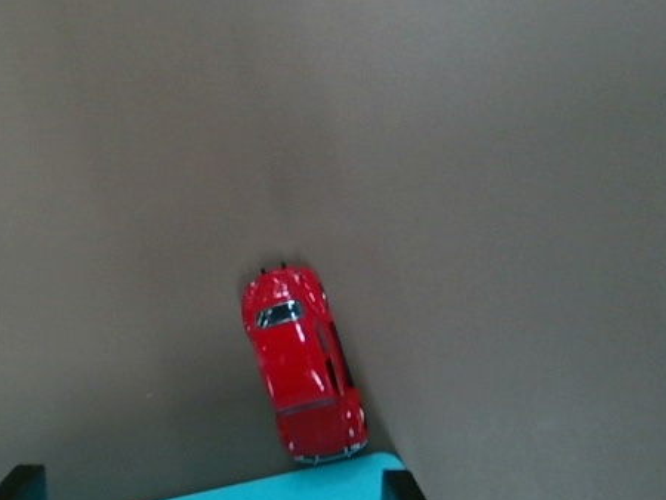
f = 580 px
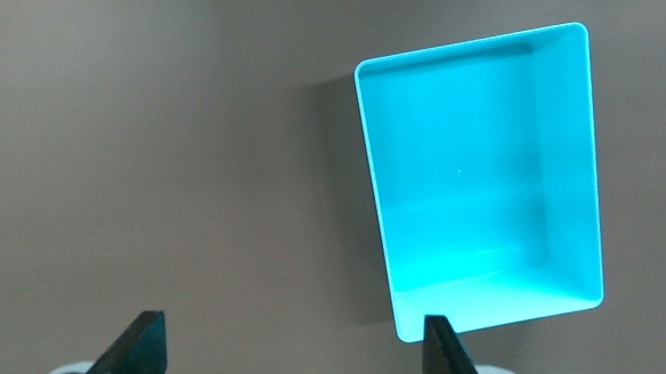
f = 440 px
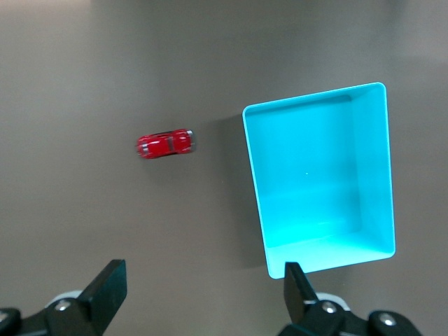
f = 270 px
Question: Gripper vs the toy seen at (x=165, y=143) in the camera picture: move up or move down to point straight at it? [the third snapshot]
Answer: Up.

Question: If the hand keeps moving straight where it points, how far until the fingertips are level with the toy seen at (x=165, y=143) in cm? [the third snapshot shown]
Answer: Approx. 31.7cm.

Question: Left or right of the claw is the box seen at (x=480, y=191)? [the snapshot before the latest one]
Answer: Right.

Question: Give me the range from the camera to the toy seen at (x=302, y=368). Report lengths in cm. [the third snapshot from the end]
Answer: Approx. 25.7cm.

